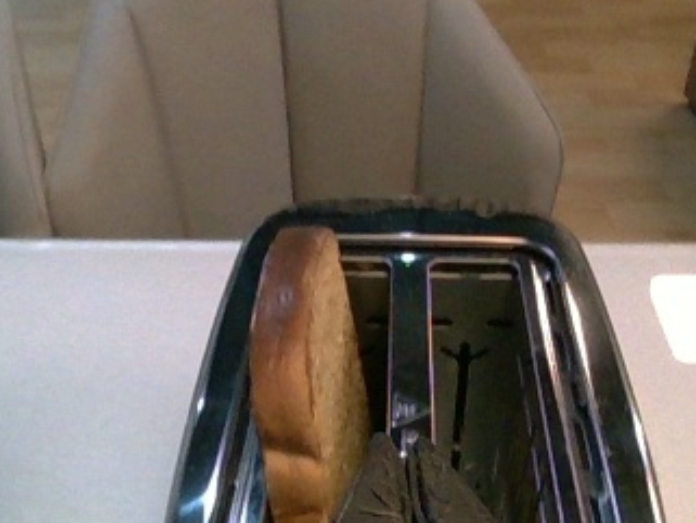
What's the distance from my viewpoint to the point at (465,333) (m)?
0.389

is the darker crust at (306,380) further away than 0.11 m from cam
yes

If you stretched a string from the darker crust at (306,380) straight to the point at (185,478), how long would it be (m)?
0.054

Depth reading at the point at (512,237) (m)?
0.376

